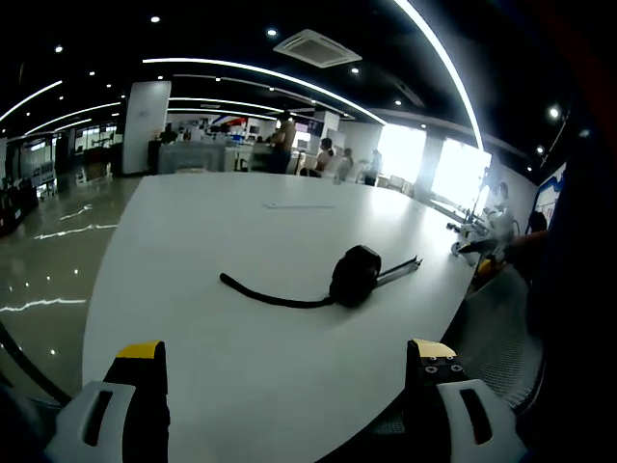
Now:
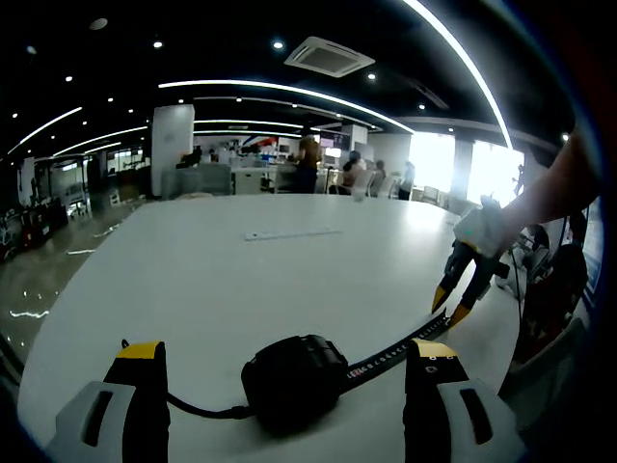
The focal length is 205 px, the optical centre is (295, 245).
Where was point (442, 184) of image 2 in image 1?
[409, 175]
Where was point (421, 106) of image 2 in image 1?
[397, 102]
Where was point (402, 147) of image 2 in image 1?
[372, 136]
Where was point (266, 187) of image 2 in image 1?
[239, 167]
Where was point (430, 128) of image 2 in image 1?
[402, 122]
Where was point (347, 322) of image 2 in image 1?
hidden
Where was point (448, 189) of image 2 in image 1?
[414, 180]
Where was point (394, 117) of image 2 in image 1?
[369, 108]
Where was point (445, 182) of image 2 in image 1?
[413, 173]
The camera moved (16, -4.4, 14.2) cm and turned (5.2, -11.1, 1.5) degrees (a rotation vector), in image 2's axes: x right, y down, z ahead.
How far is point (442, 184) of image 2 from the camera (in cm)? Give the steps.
Match in image 1: (409, 175)
Lens distortion: too large to triangulate
Depth by eye ≈ 401.3 cm
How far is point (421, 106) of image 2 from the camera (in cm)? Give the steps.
Match in image 1: (397, 102)
Lens distortion: too large to triangulate
Depth by eye ≈ 323.1 cm
